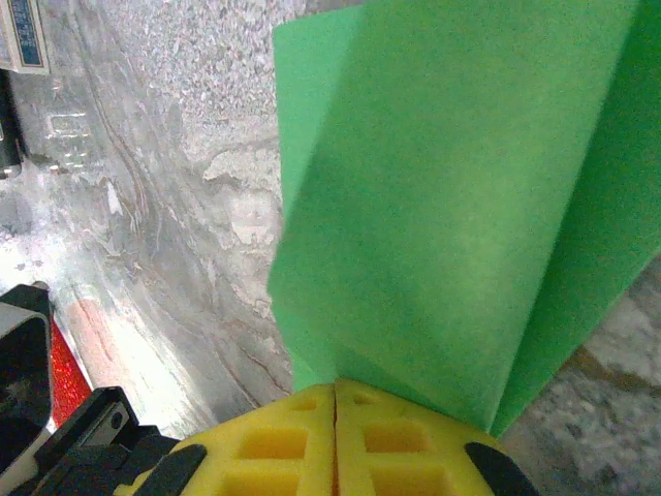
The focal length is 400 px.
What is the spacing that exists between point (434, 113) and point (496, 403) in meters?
0.05

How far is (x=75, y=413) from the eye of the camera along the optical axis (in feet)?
0.49

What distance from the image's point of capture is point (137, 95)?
15.2 centimetres

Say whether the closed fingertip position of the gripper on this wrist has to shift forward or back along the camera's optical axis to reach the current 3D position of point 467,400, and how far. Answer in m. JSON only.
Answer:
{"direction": "back", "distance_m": 0.024}

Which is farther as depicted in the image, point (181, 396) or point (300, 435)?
point (181, 396)

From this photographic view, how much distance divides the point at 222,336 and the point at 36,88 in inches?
10.70

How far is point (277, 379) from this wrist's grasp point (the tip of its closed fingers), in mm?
33

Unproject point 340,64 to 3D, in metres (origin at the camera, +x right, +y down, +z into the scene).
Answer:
(0.001, -0.032, 0.071)

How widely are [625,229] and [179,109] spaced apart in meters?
0.12

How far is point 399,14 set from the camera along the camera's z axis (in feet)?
0.20

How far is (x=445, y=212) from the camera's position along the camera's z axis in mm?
63

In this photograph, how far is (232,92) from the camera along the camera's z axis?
0.10 metres

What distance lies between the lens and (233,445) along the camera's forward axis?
2.53 inches

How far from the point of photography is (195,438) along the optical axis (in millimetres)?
68

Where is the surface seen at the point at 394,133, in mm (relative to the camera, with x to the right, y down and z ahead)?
(10, -19, 67)

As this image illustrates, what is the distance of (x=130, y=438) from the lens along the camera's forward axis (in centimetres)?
16.3

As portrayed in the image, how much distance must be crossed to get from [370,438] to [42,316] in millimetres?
85

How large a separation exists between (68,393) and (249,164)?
0.42 meters

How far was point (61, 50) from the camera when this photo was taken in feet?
0.71

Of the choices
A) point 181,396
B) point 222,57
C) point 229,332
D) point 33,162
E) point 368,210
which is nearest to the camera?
point 368,210

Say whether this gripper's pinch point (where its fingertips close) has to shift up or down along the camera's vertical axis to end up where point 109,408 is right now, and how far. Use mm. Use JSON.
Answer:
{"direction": "down", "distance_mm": 27}

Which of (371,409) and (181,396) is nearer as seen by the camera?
(371,409)

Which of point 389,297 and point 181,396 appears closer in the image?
point 389,297

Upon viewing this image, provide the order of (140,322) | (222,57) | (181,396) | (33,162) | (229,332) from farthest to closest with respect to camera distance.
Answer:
(33,162)
(140,322)
(181,396)
(229,332)
(222,57)

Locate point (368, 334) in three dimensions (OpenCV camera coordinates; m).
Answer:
(0.007, 0.018, 0.083)

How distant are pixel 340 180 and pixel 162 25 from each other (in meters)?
0.09

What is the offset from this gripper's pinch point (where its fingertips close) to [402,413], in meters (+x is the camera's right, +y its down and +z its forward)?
(0.012, -0.005, -0.020)
